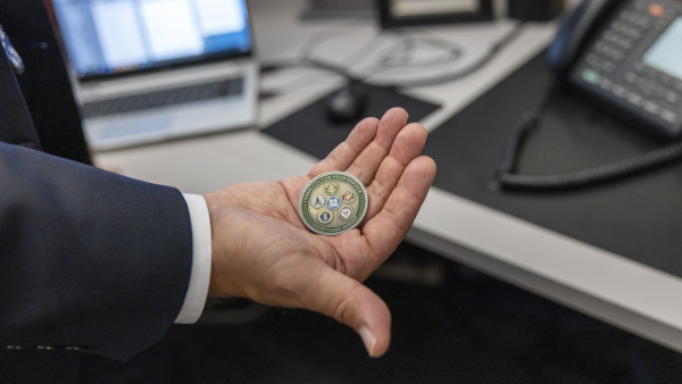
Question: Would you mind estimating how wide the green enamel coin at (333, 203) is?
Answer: 0.046 metres

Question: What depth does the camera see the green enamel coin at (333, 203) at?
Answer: 0.401 metres

